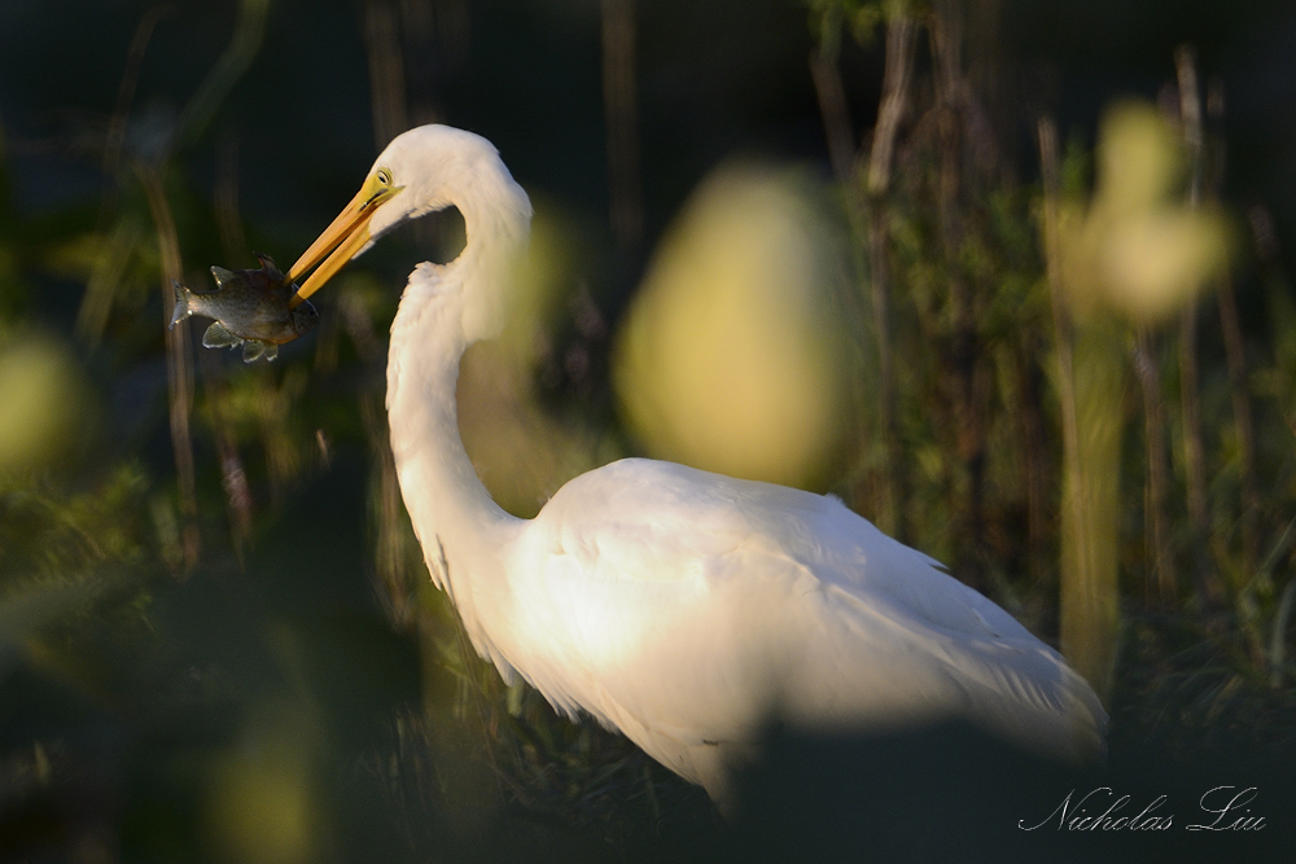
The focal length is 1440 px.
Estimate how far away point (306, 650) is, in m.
0.560
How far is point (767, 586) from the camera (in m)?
1.132
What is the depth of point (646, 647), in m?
1.178
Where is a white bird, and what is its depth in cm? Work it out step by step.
Location: (673, 547)
Opposite edges: (297, 268), (1081, 761)
Span in the image = √((1081 - 297)² + (761 - 268)²) = 926 px
Real span ≈ 77.1 cm
Distance from the camera = focal length × real span / span in the image = 1440 × 77.1 / 926 = 119.9 cm
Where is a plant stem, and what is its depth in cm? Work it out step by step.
Location: (175, 363)
Opposite edges: (156, 169), (195, 565)
Span in the image = √((195 - 156)² + (565 - 169)²) = 398 px
Real span ≈ 34.1 cm
Distance from the camera = focal length × real span / span in the image = 1440 × 34.1 / 398 = 123.4 cm
